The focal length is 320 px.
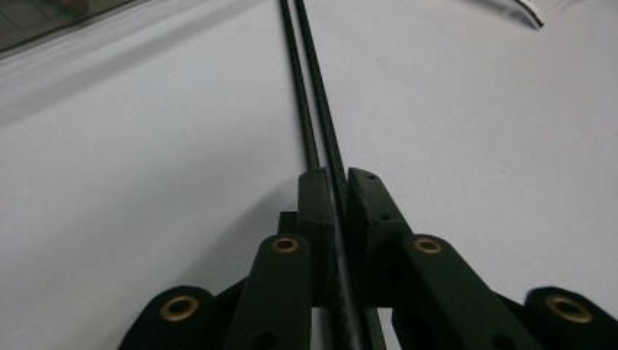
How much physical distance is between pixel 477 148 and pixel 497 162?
1.2 centimetres

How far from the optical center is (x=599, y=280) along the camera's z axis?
0.132m

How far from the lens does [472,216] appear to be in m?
0.134

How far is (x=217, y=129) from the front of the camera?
13.1 cm

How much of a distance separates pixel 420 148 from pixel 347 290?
0.266ft

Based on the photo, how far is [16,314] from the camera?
0.092 m

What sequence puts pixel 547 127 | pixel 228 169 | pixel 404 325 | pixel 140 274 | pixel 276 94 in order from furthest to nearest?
pixel 547 127, pixel 276 94, pixel 228 169, pixel 140 274, pixel 404 325

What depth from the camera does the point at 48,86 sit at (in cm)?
12.6

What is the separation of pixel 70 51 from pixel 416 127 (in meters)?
0.157

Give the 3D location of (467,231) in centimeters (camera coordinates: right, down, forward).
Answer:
(6.6, 2.3, 13.1)

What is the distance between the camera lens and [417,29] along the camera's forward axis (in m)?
0.184

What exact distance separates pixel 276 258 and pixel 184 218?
0.199 feet

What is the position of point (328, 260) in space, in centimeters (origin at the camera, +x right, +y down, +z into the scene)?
(0.5, 2.1, 7.8)

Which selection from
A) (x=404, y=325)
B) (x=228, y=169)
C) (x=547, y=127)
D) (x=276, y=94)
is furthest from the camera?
(x=547, y=127)

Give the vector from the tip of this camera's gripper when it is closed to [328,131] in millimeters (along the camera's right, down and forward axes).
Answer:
(-1, -26, 24)

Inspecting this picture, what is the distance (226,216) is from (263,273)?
5.9 cm

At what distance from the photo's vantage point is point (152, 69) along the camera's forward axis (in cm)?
13.9

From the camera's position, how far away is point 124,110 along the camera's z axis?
0.127m

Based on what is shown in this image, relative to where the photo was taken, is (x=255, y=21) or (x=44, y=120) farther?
(x=255, y=21)

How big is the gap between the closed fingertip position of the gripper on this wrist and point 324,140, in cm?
3.2

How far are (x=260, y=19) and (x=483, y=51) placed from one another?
0.428 ft

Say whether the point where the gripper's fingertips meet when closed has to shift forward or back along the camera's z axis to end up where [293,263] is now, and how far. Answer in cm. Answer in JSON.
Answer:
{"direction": "back", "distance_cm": 5.0}

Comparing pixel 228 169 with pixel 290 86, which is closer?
pixel 228 169

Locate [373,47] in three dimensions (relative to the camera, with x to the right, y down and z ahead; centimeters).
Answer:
(3.5, -6.9, 17.0)

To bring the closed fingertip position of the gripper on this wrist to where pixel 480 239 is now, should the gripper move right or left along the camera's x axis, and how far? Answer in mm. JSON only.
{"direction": "right", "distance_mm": 61}

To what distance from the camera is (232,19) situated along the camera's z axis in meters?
0.161
